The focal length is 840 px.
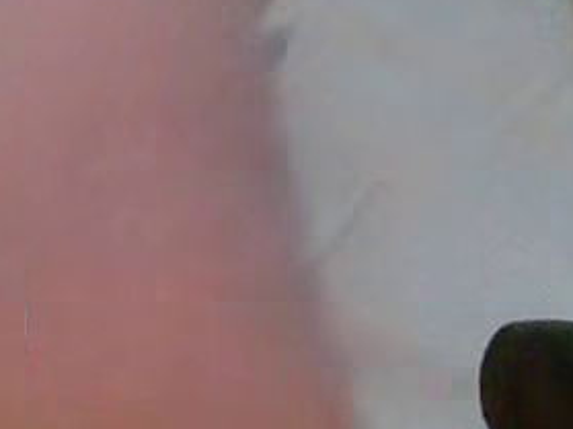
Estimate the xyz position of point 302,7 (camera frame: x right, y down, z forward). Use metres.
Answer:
(0.008, -0.127, 0.536)

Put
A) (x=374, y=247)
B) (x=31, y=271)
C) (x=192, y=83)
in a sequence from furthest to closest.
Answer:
1. (x=374, y=247)
2. (x=192, y=83)
3. (x=31, y=271)

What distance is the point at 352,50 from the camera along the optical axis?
484 millimetres

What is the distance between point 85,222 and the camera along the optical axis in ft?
0.697

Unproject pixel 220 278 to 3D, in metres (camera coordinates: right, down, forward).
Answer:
(-0.018, 0.017, 0.224)

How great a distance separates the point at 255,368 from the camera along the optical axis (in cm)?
21.1

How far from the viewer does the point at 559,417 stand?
0.304ft

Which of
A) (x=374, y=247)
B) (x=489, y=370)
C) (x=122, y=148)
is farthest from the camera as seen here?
(x=374, y=247)

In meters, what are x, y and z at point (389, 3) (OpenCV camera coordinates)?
(0.058, -0.123, 0.515)

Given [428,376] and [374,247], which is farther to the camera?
[374,247]

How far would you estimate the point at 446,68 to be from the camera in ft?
1.481

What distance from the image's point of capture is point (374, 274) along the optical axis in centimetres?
35.0

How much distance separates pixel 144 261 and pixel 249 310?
32 mm

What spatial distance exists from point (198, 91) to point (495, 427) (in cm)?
18.7

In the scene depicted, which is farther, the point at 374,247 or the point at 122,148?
the point at 374,247

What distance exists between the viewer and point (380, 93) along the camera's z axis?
17.56 inches

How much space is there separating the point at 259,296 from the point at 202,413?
4.9 centimetres

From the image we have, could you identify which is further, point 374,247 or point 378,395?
point 374,247

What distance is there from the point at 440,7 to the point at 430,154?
13.3 cm

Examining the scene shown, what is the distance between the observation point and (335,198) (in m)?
0.391

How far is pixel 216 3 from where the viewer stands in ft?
1.078

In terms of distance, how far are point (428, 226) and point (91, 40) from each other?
0.546ft
